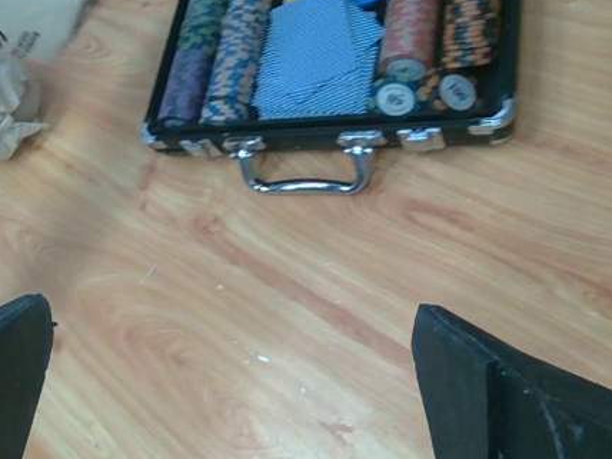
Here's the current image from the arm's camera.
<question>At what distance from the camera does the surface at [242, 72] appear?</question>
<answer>about 50.0 cm</answer>
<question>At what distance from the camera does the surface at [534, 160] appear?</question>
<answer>about 43.1 cm</answer>
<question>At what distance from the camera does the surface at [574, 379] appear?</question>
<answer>about 9.9 cm</answer>
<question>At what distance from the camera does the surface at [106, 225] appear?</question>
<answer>about 54.5 cm</answer>
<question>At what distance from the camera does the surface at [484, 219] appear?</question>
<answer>about 42.7 cm</answer>
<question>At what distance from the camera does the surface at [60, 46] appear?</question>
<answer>about 39.3 cm</answer>
